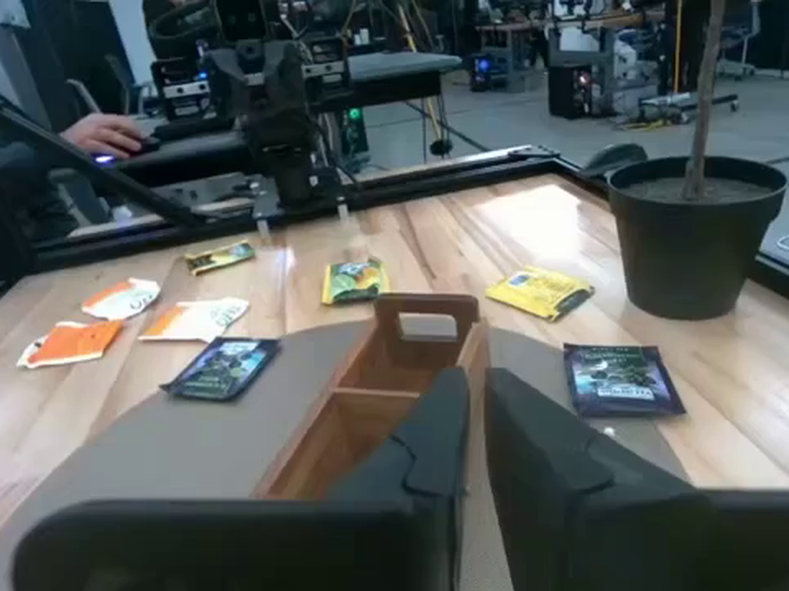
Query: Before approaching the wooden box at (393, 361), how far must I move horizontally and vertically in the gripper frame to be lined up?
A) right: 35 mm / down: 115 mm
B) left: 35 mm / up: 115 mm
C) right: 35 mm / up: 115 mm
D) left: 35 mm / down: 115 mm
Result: D
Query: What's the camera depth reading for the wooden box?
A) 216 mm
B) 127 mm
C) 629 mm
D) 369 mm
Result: D
